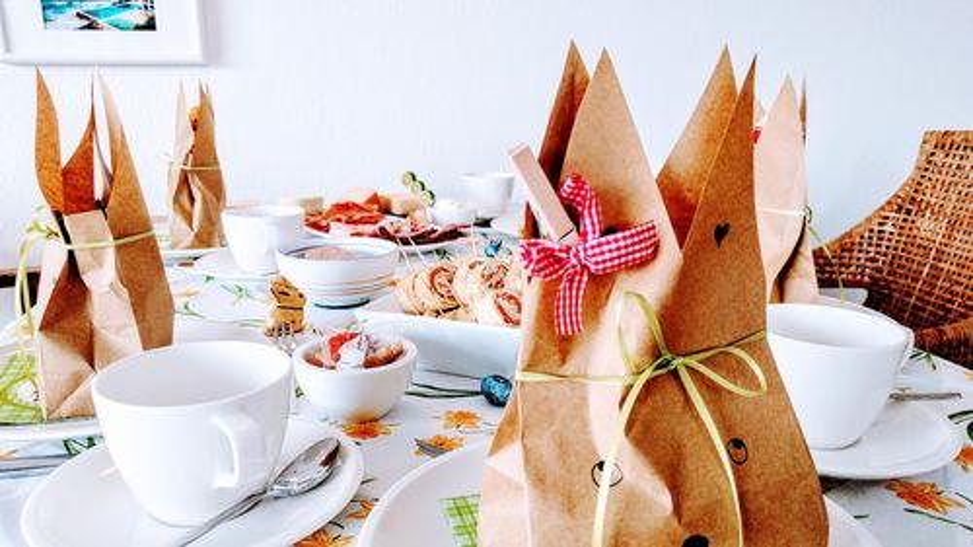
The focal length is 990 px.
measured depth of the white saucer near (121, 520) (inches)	18
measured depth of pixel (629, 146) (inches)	15
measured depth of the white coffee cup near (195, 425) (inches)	18
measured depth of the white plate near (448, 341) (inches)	25
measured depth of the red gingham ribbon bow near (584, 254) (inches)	15
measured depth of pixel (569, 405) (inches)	16
